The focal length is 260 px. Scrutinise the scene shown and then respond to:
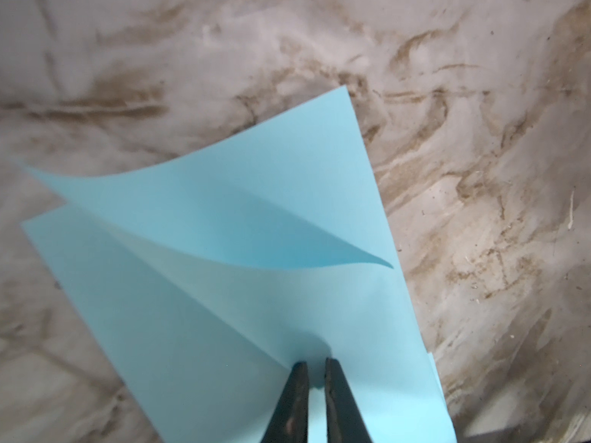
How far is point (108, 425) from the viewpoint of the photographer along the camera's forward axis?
0.272 ft

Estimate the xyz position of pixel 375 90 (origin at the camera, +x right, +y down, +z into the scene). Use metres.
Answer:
(0.029, -0.043, 0.090)

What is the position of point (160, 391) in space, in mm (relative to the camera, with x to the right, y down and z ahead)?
(-43, 52, 85)

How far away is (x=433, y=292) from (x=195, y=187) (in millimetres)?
99

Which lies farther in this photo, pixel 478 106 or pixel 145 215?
pixel 478 106

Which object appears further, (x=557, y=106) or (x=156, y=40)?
(x=557, y=106)

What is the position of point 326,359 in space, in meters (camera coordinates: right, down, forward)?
(0.012, 0.047, 0.091)

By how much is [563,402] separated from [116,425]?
21.5cm

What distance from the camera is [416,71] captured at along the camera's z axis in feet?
0.305

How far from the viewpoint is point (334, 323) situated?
0.308ft

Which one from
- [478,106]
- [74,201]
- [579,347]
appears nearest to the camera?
[74,201]

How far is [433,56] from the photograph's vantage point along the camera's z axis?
0.094 m

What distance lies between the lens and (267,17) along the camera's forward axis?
8.1 centimetres

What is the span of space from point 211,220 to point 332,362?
0.061 m

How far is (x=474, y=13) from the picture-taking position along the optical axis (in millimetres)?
95

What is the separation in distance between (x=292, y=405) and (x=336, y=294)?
0.036 meters

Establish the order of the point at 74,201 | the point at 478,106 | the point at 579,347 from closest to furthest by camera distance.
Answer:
the point at 74,201
the point at 478,106
the point at 579,347

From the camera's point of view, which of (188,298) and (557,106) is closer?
(188,298)

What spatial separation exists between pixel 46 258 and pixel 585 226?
0.220 m

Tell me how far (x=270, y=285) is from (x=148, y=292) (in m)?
0.037

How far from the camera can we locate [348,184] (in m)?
0.091

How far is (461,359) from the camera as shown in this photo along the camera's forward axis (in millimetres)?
110

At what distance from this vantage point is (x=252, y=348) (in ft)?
0.292
